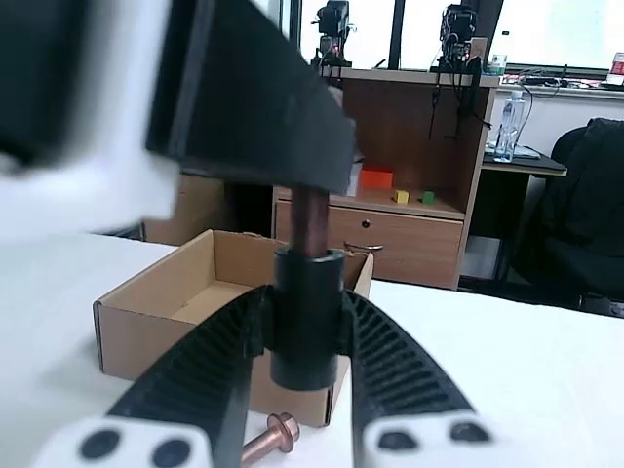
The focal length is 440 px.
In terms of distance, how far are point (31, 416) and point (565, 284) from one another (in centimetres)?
191.0

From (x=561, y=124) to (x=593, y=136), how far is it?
0.607ft

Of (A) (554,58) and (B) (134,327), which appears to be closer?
(B) (134,327)

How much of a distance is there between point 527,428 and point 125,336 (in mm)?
255

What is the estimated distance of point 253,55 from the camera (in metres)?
0.07

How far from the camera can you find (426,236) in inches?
48.56

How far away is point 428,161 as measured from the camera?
1464 millimetres

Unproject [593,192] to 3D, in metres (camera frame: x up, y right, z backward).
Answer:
(0.175, 1.141, -1.849)

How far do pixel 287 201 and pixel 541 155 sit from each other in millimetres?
1107

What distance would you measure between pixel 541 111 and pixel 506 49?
34.9 cm

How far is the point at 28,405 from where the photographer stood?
254mm

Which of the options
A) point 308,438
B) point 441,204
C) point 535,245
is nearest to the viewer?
point 308,438

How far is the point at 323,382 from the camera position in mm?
128

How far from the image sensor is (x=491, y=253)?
225.3cm

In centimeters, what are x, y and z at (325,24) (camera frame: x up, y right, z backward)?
(58.5, 1.1, -123.2)

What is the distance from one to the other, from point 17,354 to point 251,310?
0.27 meters

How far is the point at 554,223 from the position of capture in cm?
192.6

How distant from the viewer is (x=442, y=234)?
4.013ft

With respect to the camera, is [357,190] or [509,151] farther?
[509,151]

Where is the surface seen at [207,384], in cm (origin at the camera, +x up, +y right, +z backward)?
(-3.1, -2.3, -9.1)

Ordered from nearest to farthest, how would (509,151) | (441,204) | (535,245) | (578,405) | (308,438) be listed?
(308,438)
(578,405)
(441,204)
(509,151)
(535,245)

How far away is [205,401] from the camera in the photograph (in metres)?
0.09
